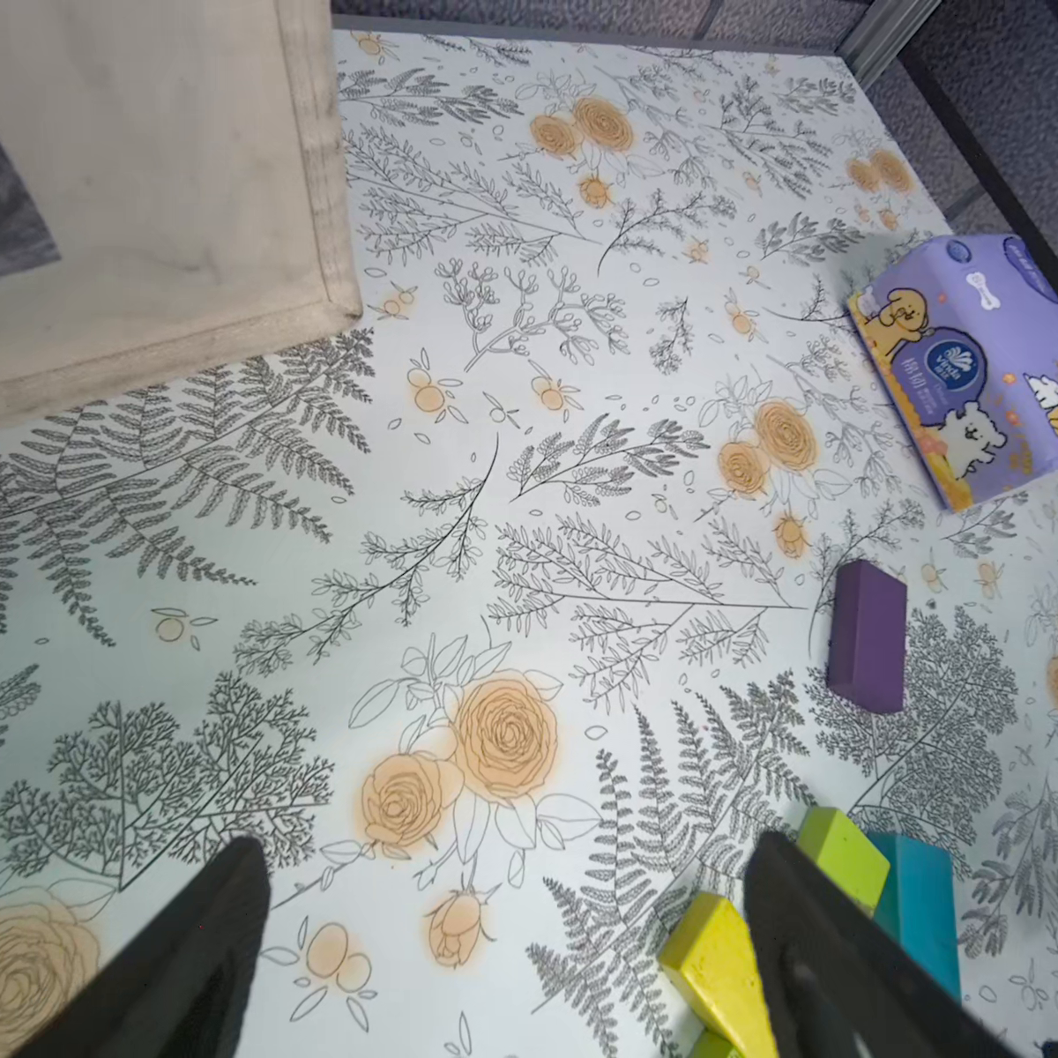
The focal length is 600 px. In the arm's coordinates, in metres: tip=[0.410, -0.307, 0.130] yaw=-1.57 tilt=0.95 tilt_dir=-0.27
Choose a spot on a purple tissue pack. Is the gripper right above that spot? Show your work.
Purple tissue pack: at (987, 365)
Going straight down, the gripper lands at: (379, 841)
Offset right in the picture ≈ 0.289 m
Offset up in the picture ≈ 0.205 m
Picture right, in the arm's axes = (cos(yaw), sin(yaw)) = (cos(-1.57), sin(-1.57)) = (0.001, -1.000)
Picture up, in the arm's axes = (-sin(yaw), cos(yaw)) = (1.000, 0.001)
Move = offset right × picture right + offset up × picture up = 0.289 × (0.001, -1.000) + 0.205 × (1.000, 0.001) = (0.205, -0.289) m
New position = tip + move = (0.410, -0.307) + (0.205, -0.289) = (0.615, -0.596) m
Length of the move = √(0.205² + (-0.289)²) = 0.354 m
Lined up (within 0.02 m)? 0.354 ≥ 0.02, so no
